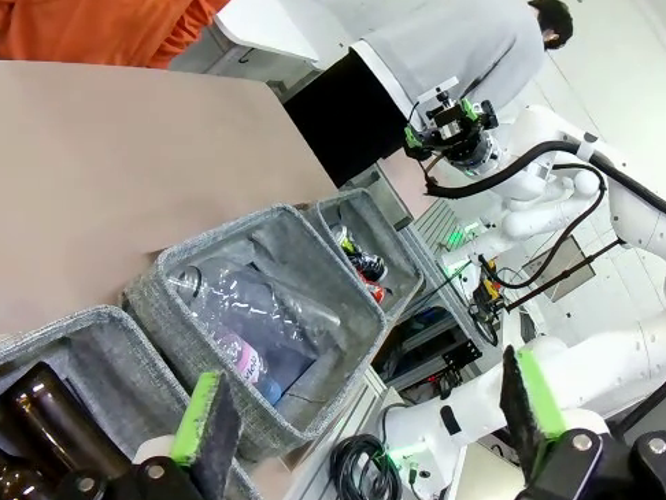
depth to point (x=606, y=81): 94 inches
3D distance between point (x=632, y=137) and point (x=606, y=81): 14 inches
point (x=462, y=414) to point (x=103, y=403) straight line: 27 inches
distance from camera to point (x=462, y=414): 34 inches
point (x=425, y=236) depth (from camera): 82 inches
farther from viewpoint point (x=628, y=359) vs point (x=103, y=403): point (x=628, y=359)
depth to point (x=632, y=137): 95 inches
